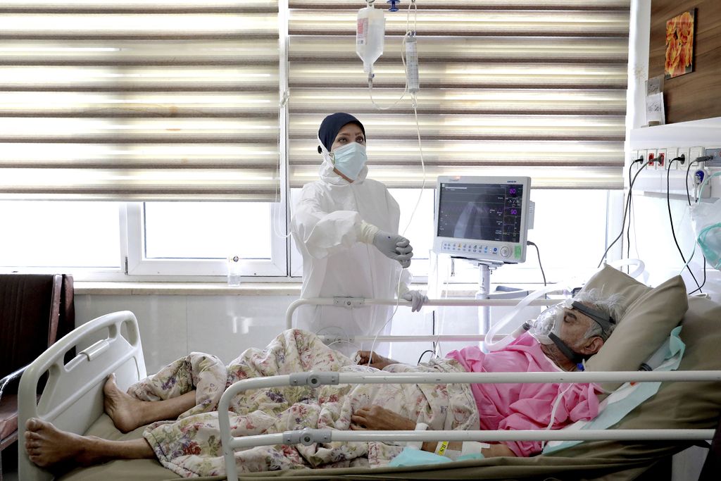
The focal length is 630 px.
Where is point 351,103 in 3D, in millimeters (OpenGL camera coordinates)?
(-45, 695, -3215)

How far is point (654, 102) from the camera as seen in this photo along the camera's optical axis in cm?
276

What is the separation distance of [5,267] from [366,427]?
2672mm

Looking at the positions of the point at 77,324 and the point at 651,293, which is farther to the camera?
the point at 77,324

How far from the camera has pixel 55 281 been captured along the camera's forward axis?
117 inches

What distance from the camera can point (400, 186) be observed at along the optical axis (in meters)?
3.26

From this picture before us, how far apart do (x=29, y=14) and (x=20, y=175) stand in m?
0.82

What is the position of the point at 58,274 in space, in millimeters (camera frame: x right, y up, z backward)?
(-1457, -163, -3051)

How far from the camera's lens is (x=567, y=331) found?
2121 millimetres

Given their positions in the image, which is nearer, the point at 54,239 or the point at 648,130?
the point at 648,130

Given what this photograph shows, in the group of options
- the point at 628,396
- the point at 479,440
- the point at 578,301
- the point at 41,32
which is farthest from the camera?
the point at 41,32

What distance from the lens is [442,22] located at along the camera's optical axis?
3209 millimetres

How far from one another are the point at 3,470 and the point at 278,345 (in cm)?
177

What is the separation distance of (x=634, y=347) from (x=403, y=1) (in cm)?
210

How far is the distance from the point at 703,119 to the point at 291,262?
2.05 metres

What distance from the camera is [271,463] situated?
63.7 inches

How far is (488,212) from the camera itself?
2531mm

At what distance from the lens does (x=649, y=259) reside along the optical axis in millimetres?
2939

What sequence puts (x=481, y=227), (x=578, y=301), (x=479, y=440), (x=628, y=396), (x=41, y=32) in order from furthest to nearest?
(x=41, y=32)
(x=481, y=227)
(x=578, y=301)
(x=628, y=396)
(x=479, y=440)

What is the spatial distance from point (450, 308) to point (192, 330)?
1.34 m

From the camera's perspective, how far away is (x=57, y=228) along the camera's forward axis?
11.6 feet

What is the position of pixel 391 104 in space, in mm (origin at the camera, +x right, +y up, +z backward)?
(156, 693, -3221)

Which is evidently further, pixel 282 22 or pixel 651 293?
pixel 282 22
